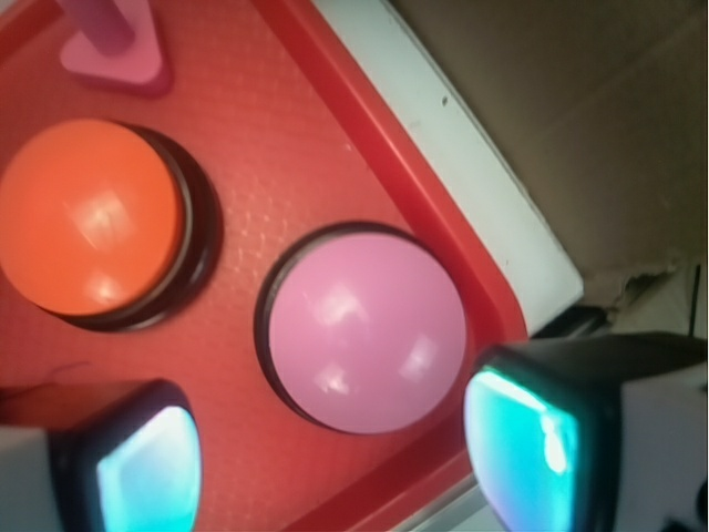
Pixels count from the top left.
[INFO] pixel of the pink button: (x=366, y=326)
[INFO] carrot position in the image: not visible
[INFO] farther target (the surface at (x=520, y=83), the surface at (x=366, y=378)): surface at (x=520, y=83)
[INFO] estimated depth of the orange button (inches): 4.8
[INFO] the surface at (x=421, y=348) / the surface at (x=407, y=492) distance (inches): 2.6
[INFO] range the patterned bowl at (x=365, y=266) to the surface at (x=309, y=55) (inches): not in frame
